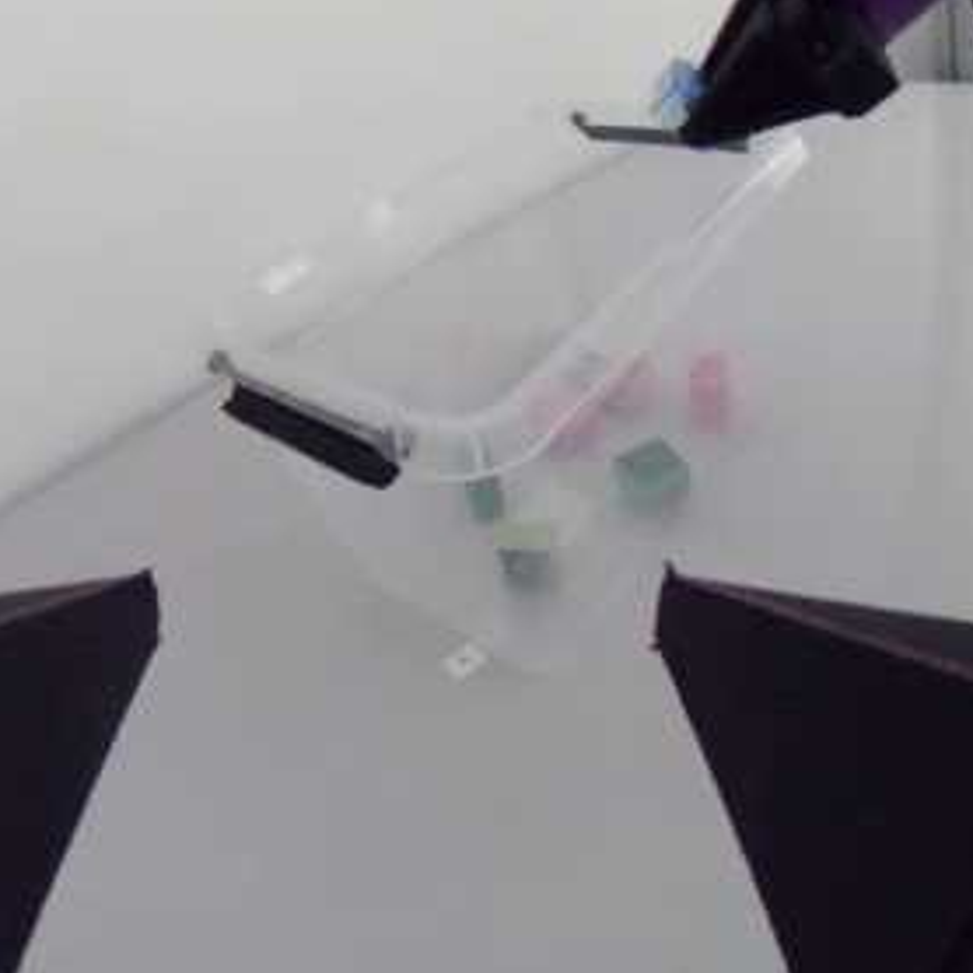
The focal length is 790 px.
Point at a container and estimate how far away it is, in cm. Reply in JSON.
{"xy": [502, 348], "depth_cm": 49.3}
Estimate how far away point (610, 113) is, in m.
0.452
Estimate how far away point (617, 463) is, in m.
0.332
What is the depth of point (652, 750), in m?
0.305
